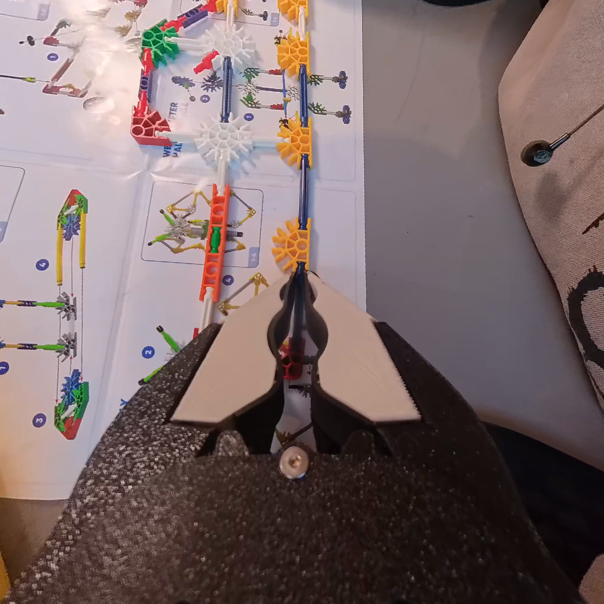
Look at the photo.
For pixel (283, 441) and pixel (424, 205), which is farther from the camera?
pixel (424, 205)

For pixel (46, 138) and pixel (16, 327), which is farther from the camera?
pixel (46, 138)

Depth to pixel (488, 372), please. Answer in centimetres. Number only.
15.7

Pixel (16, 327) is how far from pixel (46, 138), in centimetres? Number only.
12.1

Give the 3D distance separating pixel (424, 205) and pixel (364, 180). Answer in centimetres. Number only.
4.5

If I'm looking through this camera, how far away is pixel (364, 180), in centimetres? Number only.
17.7

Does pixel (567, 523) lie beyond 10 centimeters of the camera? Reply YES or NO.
YES

